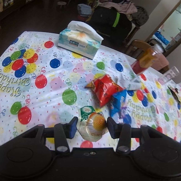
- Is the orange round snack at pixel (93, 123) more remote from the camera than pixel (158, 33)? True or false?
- false
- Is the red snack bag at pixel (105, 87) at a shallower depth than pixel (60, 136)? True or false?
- false
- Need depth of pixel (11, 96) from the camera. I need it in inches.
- 9.5 in
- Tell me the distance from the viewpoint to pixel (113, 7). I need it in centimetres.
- 138.3 cm
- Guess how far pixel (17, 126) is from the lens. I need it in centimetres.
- 21.3 cm
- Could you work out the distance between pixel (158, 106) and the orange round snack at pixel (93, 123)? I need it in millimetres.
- 457 mm
